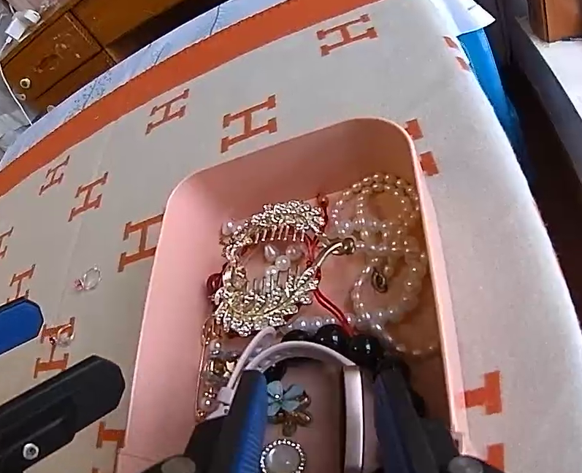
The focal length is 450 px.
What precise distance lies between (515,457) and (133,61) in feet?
1.921

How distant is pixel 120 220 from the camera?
1.082ft

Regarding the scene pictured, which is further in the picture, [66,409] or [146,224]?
[146,224]

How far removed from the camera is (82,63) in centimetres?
108.6

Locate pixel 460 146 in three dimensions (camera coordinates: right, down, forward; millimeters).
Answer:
(88, -48, 219)

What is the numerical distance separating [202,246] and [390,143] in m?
0.112

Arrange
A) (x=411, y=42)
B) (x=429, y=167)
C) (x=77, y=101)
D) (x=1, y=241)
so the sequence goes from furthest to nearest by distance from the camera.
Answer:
(x=77, y=101)
(x=1, y=241)
(x=411, y=42)
(x=429, y=167)

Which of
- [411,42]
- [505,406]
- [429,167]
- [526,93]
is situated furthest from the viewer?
[526,93]

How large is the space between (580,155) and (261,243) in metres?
0.678

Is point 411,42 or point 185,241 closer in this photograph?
point 185,241

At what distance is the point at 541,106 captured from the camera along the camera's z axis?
87.3cm

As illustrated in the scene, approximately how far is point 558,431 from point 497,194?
11.1cm

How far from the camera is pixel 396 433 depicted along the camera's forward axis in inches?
3.52

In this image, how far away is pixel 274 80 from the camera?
0.335 metres

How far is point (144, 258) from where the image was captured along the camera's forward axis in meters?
0.290

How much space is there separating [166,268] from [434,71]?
0.198 meters

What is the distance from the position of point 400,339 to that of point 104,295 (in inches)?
8.27

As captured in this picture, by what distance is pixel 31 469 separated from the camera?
238 mm

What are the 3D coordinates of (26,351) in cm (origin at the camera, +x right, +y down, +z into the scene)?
(-21.5, 8.8, 30.6)

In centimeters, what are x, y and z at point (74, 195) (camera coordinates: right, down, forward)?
(-20.9, -4.1, 39.6)

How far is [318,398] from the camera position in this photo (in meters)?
0.179

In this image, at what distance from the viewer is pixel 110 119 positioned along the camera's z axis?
1.488 ft

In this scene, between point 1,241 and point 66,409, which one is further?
point 1,241
